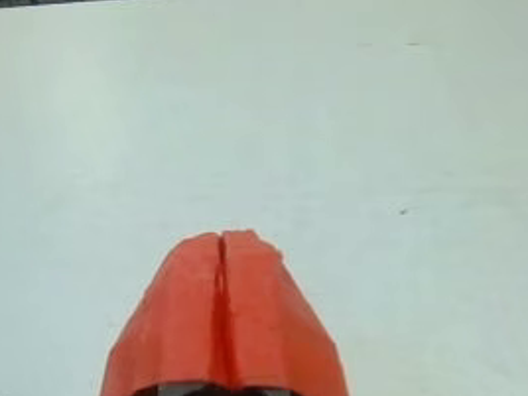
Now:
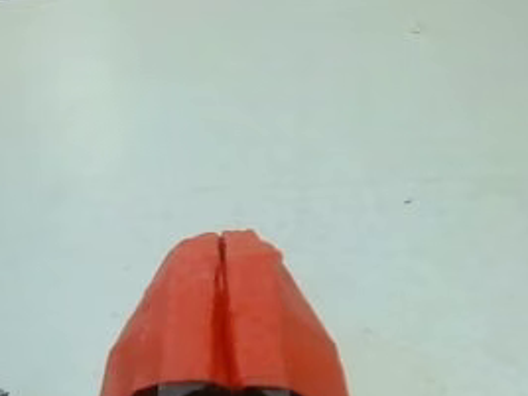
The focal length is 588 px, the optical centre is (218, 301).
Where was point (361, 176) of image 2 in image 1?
[357, 186]
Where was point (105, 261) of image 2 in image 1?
[102, 269]
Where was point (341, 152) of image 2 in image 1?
[338, 162]
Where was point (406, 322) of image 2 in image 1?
[402, 331]
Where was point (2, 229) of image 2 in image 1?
[0, 237]
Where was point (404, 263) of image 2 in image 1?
[400, 272]
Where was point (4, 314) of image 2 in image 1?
[1, 322]
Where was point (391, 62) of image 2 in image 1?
[387, 72]
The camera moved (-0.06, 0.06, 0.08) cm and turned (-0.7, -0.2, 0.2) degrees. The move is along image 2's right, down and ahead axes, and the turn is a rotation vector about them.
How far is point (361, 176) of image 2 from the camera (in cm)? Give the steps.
Same point in image 1: (357, 186)
Lens distortion: small
Without the rotation = (357, 186) rotated by (0.7, 0.2, -0.2) degrees = (359, 178)
Disparity in x = 359 − 361 = -2 px, too small to triangulate
Depth by eye ≈ 26.1 cm
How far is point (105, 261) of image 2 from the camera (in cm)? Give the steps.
Same point in image 1: (102, 269)
Lens distortion: small
Without the rotation = (102, 269) rotated by (0.7, 0.2, -0.2) degrees = (104, 262)
Disparity in x = 104 − 105 = -1 px, too small to triangulate
Depth by eye ≈ 22.9 cm
